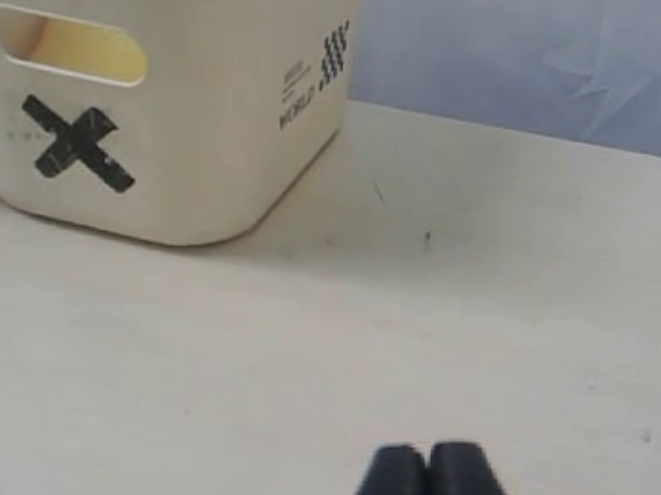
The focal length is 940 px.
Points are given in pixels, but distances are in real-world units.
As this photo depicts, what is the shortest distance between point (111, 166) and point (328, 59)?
0.153 m

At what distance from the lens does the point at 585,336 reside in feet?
1.498

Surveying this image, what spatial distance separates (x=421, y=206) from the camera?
560mm

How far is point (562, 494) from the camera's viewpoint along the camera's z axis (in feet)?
1.193

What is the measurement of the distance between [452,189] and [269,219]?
0.122 m

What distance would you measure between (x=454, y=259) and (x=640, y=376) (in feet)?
0.407

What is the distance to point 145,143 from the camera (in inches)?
18.11

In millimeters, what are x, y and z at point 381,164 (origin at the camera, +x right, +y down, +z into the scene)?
(33, -53, 603)

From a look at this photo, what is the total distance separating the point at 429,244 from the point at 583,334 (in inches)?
4.19

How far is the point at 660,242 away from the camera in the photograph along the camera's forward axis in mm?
540

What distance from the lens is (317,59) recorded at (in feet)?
1.755

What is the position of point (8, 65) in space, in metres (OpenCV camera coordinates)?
(-0.150, -0.085, 0.463)

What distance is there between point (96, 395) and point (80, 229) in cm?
13.6

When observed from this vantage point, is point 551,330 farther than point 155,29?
Yes

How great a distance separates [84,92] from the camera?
17.90 inches

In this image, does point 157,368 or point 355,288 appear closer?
point 157,368

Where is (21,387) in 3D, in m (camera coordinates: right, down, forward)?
(-0.126, 0.058, 0.404)

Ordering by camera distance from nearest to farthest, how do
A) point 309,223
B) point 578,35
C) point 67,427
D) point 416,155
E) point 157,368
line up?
1. point 67,427
2. point 157,368
3. point 309,223
4. point 416,155
5. point 578,35

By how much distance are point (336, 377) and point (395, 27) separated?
1.497 ft

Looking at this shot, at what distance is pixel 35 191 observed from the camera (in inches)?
19.70

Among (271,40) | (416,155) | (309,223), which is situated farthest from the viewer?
(416,155)

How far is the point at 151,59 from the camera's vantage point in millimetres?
433
